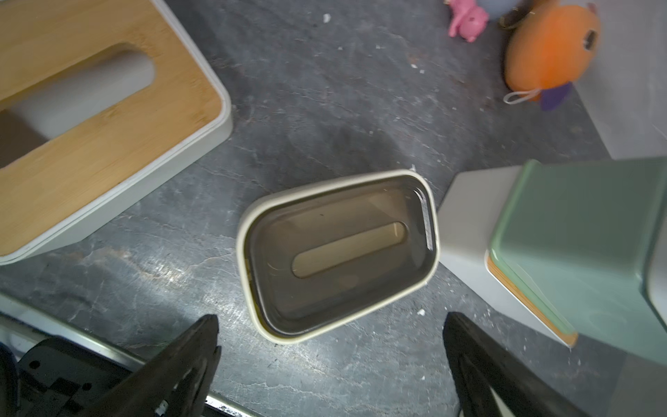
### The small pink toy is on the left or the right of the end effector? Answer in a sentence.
For alignment with the small pink toy, the direction of travel is right.

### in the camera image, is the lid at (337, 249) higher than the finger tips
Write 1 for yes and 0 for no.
1.

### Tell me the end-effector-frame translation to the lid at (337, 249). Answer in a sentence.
In the gripper's own frame, the offset from the fingertips to the lid at (337, 249) is 0.4 cm right, 4.7 cm down and 11.0 cm forward.

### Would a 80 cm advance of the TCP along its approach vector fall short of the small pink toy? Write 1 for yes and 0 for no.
0

